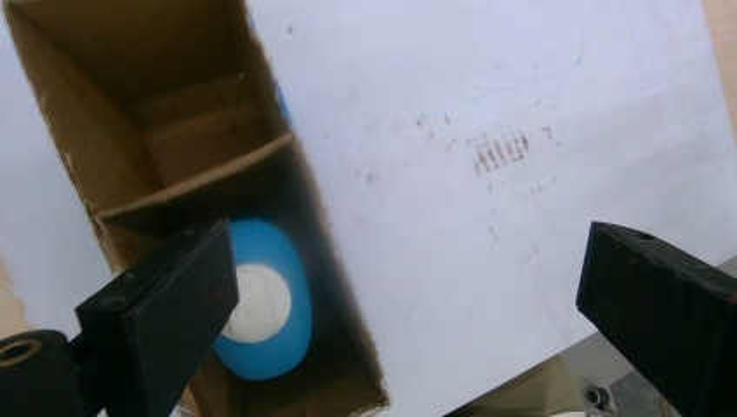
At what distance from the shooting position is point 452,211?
385mm

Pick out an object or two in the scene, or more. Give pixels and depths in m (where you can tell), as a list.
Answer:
- smooth blue bottle (265, 304)
- rough cardboard box (174, 131): 0.318 m
- white sheet (522, 105): 0.408 m

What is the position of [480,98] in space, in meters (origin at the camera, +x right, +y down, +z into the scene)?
(0.120, -0.116, 0.395)

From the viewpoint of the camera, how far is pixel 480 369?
39.1 cm

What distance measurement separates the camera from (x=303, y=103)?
34.7 centimetres

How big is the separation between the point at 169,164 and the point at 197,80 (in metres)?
0.075

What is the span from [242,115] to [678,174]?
20.43 inches

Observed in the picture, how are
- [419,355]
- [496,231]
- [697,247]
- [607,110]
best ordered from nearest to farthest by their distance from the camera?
[419,355] → [496,231] → [607,110] → [697,247]

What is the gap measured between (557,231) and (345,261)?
0.242 metres

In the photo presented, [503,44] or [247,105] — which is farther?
[503,44]

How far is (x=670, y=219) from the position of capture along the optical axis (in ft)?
1.514

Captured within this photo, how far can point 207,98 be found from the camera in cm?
32.5

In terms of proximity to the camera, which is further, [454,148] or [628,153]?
[628,153]

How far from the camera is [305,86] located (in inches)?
13.69

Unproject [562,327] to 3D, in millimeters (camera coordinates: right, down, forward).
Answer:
(218, 133, 418)

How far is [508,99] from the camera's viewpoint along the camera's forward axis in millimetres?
404

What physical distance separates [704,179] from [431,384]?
0.437 meters

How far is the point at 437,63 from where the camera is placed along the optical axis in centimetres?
38.3
